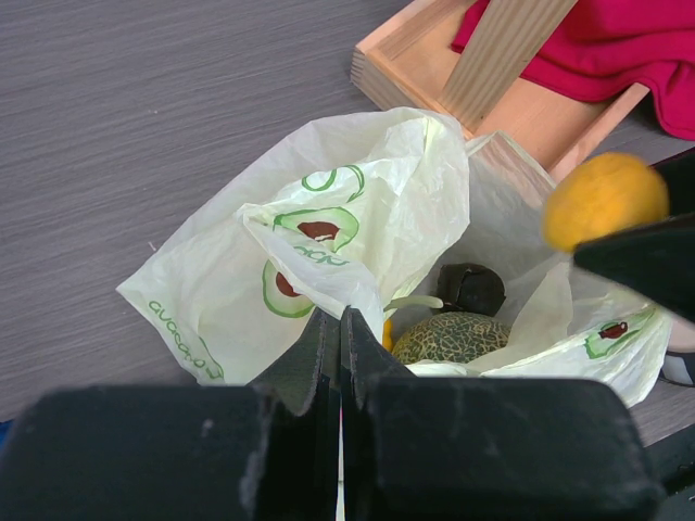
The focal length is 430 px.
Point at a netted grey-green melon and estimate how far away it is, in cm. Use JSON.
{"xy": [450, 337], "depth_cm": 29.5}
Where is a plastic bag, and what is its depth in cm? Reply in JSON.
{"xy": [343, 216], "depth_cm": 19.3}
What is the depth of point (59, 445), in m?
0.031
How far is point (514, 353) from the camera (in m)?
0.224
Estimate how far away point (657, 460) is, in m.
0.391
